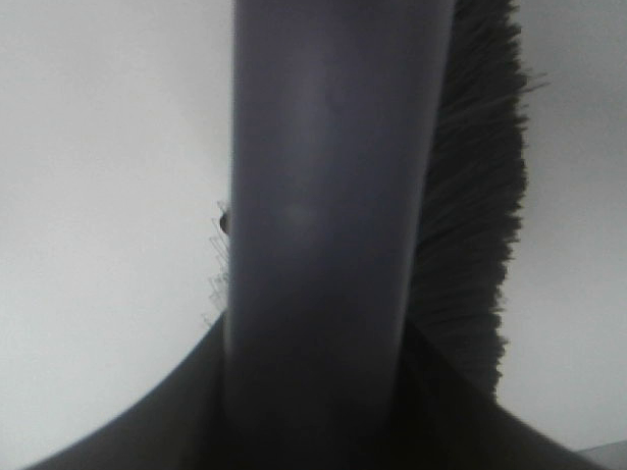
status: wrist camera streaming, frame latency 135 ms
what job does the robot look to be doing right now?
It seems to be reaching for or handling something with dark bristles, possibly a brush, though the view is too blocked to be sure.
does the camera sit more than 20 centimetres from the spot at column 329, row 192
no
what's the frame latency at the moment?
Frame latency is 135 ms.
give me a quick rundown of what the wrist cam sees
A blurry dark grey vertical shape fills the middle of the frame and blocks much of the view. Dark bristles stick out along its right side, with a few thin ones on the left near a small dark spot. The background is a plain pale grey surface, and the bottom of the frame is in dark shadow.
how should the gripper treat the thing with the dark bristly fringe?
Grip it by a solid part rather than the fringe, so the bristles don't get bent.
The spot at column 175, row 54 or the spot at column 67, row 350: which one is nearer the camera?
the spot at column 175, row 54
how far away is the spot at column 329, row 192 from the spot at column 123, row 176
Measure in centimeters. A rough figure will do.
11 centimetres
